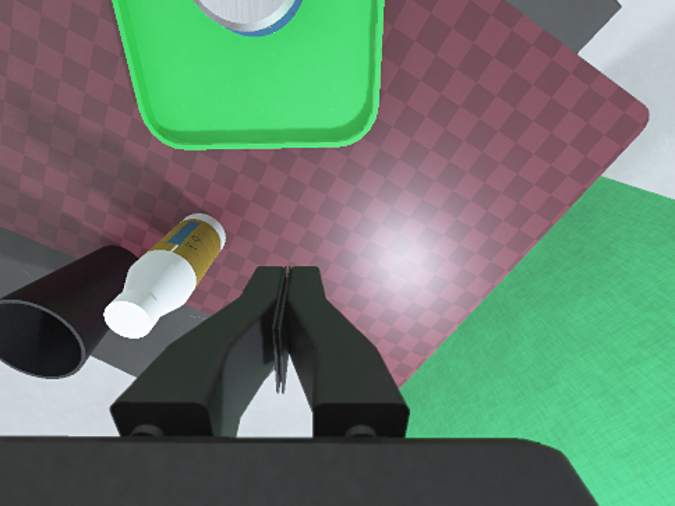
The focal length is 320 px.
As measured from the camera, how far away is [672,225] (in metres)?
0.475

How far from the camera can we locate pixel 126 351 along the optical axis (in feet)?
1.289

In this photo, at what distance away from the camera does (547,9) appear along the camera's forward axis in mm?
244

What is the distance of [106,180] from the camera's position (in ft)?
0.960

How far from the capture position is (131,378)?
1415 mm

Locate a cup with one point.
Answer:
(67, 300)

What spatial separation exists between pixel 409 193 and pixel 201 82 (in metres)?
0.205

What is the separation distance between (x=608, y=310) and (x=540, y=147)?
12.93 inches

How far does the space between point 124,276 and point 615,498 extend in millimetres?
564

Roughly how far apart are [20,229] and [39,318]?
110mm

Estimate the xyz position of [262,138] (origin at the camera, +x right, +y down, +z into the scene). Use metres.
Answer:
(-0.067, -0.101, 0.277)

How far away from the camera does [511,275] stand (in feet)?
2.153

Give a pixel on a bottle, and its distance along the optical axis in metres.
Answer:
(165, 275), 0.223 metres

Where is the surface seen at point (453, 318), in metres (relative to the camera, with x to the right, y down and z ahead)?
(0.131, 0.074, 0.376)

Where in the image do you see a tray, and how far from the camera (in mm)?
(248,75), 254 mm

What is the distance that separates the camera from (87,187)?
0.969 ft

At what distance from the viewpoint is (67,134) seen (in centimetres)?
27.3
